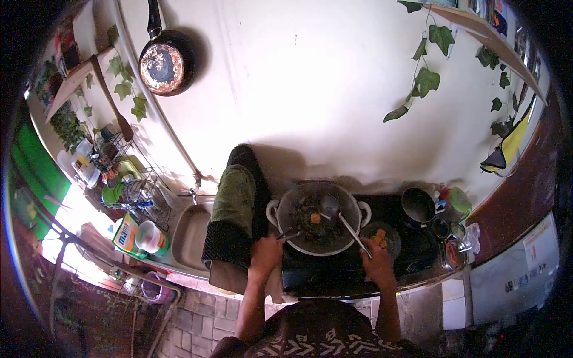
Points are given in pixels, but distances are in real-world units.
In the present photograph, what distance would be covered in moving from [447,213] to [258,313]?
96.9 centimetres

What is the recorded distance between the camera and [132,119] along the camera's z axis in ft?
1.659

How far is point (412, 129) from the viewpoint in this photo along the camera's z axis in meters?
0.574

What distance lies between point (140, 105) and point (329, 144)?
2.368 feet

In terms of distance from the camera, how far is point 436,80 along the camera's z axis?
264 millimetres

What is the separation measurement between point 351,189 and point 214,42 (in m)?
0.733

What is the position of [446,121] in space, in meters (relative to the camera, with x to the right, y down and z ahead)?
(0.670, -0.269, 0.533)

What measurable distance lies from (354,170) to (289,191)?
0.917 feet

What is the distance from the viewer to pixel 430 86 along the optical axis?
0.280 m

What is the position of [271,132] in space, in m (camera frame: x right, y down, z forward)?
(-0.059, -0.175, 0.600)

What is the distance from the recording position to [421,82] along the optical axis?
0.296 meters

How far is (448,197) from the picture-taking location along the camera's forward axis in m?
0.692

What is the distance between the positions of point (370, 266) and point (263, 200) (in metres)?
0.427

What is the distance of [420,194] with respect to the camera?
0.720 meters

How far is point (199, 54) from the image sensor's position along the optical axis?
35.6 cm

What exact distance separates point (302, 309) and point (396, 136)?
0.790 metres

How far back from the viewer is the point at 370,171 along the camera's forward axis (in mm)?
707

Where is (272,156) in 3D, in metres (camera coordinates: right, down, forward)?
(-0.060, -0.102, 0.669)
